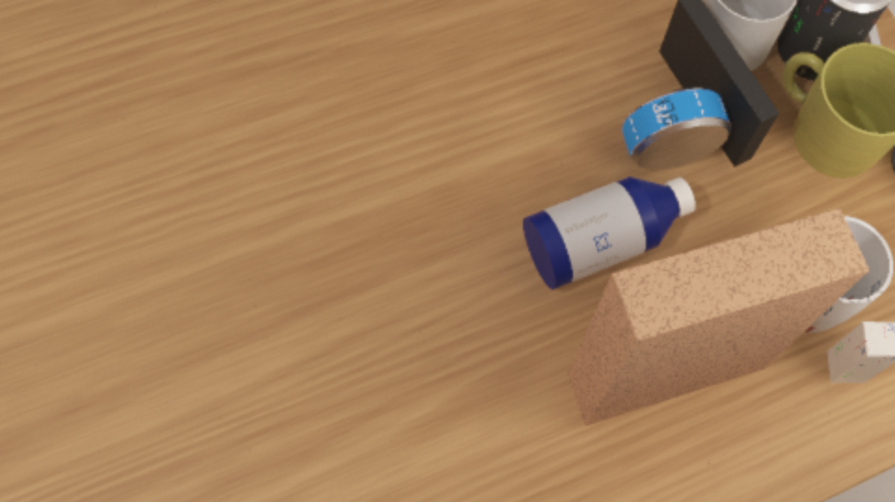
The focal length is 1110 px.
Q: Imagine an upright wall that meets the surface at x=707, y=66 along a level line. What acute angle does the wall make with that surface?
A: 0°
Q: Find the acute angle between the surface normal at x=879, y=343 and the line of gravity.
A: 0°
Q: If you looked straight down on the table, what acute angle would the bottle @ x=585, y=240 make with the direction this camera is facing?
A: 66°
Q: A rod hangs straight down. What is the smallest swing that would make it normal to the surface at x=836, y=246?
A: 0°
